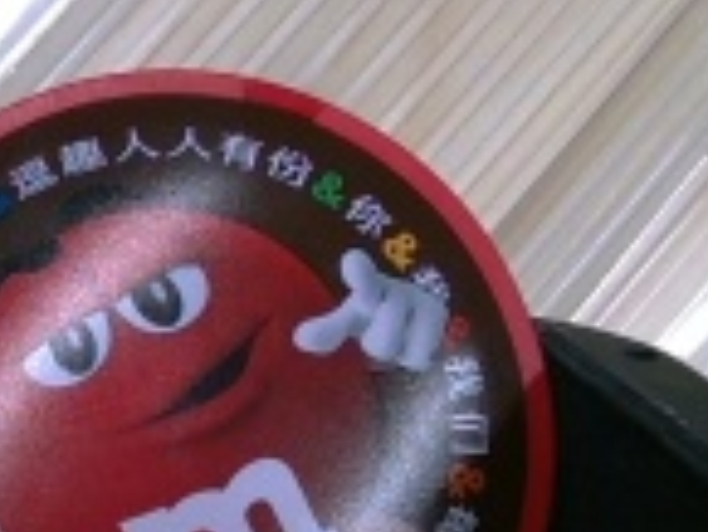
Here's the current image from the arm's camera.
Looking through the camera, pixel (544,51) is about 25.7 cm away.
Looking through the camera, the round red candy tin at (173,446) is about 8.6 cm away.
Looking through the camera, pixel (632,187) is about 25.6 cm away.
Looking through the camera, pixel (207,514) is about 8.6 cm away.
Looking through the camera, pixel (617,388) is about 9.5 cm away.
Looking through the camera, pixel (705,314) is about 25.4 cm away.
